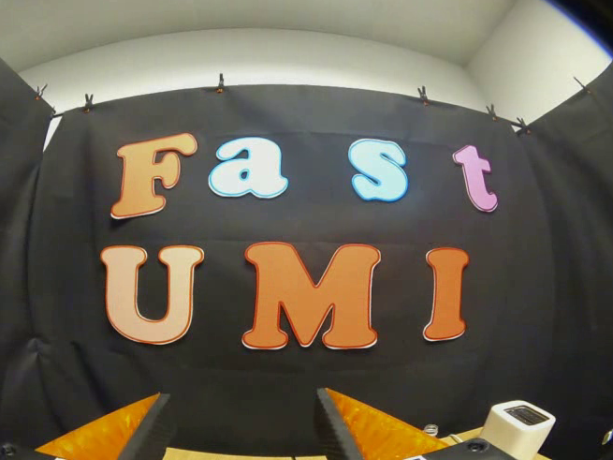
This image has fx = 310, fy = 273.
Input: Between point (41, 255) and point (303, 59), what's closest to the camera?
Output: point (41, 255)
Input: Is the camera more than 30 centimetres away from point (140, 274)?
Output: yes
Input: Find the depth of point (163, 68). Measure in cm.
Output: around 124.5 centimetres
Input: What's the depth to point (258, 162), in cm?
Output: around 87.9 centimetres
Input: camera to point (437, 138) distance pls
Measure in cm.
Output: around 97.5 centimetres
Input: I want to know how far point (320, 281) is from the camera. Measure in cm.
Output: around 77.8 centimetres
